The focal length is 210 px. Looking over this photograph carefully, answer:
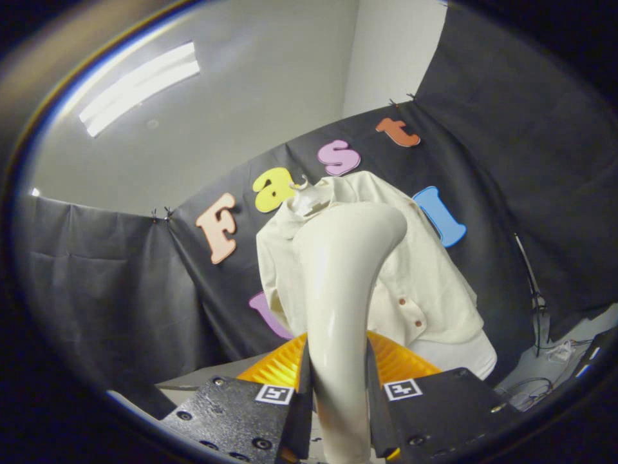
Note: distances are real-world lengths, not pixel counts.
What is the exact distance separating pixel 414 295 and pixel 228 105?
1.948 metres

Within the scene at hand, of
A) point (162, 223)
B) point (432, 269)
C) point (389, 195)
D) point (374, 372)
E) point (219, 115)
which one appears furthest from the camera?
point (219, 115)

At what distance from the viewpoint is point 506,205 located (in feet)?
2.269

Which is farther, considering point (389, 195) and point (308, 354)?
point (389, 195)

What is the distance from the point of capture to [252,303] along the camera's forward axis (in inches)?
30.16

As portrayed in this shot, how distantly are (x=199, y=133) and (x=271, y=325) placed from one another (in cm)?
177.1

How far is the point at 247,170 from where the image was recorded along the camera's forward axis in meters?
0.983

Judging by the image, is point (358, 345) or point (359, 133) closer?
point (358, 345)

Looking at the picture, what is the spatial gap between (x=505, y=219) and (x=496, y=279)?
13.68 inches

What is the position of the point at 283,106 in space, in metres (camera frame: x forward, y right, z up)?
(1.636, -0.284, 1.344)

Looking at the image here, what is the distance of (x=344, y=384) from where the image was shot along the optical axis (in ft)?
0.261

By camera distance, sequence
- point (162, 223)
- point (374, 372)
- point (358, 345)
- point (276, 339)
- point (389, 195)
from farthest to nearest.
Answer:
point (162, 223) → point (276, 339) → point (389, 195) → point (358, 345) → point (374, 372)

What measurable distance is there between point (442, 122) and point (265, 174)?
3.413 ft

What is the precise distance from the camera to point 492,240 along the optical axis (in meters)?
0.669

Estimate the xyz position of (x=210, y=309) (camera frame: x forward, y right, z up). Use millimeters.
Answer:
(759, -424, -359)

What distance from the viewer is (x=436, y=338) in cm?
29.0

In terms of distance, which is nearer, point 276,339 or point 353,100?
point 276,339

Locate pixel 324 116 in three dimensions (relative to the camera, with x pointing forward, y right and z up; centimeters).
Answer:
(192.8, 12.1, 139.9)

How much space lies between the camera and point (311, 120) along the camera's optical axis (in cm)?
190.2

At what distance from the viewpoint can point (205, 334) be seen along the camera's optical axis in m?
0.677

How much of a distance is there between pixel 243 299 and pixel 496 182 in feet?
4.383

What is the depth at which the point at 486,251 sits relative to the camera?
0.664 metres

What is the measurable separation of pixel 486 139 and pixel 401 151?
0.476m
